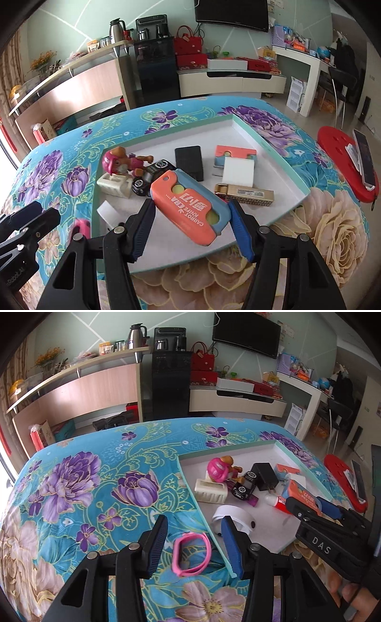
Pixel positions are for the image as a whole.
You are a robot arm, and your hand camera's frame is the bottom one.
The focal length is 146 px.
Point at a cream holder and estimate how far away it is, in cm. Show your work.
Position in the image: (211, 491)
Edges: (195, 485), (227, 492)
Span in the image = sqrt((227 - 195)^2 + (492 - 485)^2) = 33 px
True span ≈ 5.1 cm
Depth = focal length * true span / span in the image = 146 * 5.1 / 33 = 22.6 cm
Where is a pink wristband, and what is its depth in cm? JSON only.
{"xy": [191, 553], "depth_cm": 18.1}
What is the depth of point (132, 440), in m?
0.345
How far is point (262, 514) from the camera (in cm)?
22.6
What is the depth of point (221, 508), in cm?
19.2
